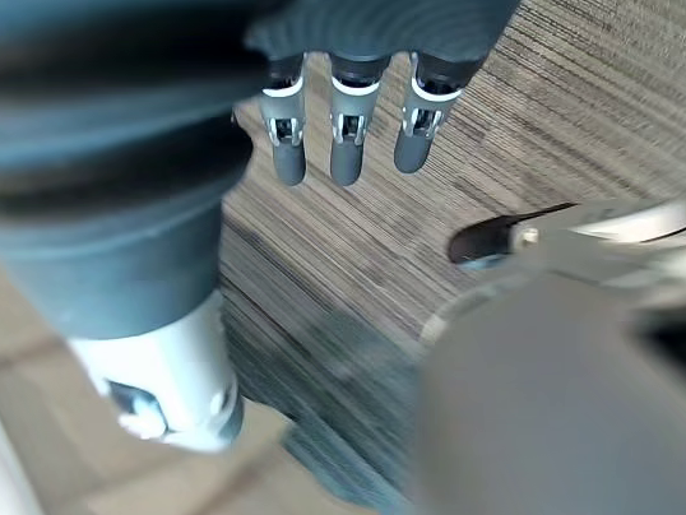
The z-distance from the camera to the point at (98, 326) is 3.5 inches.
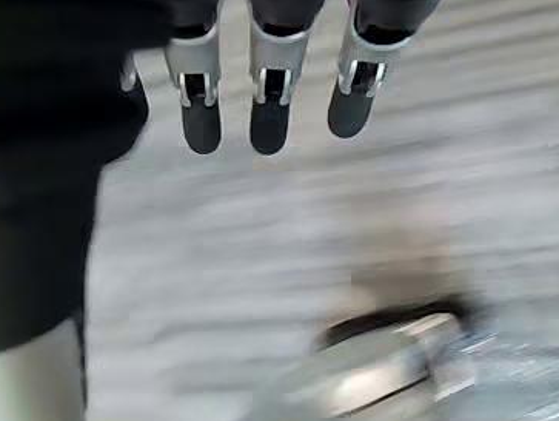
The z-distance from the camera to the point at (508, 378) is 20.1 inches.
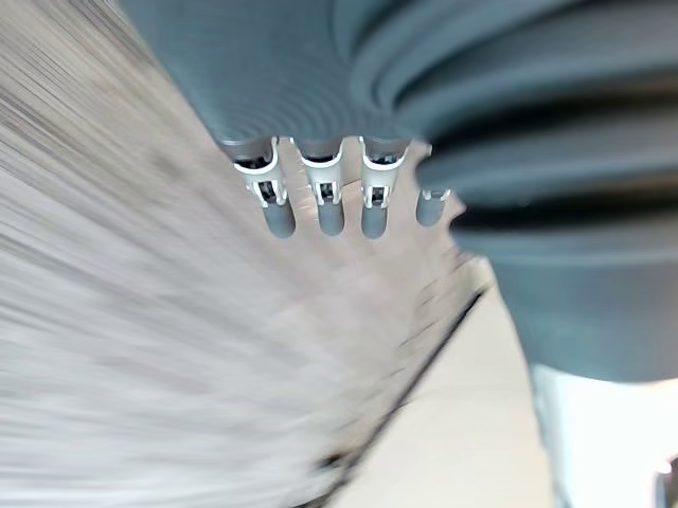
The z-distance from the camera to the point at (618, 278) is 2.6 inches.
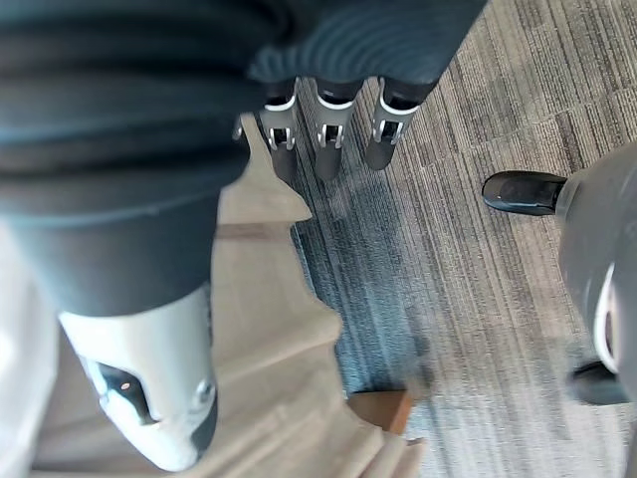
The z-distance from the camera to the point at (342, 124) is 5.9 inches.
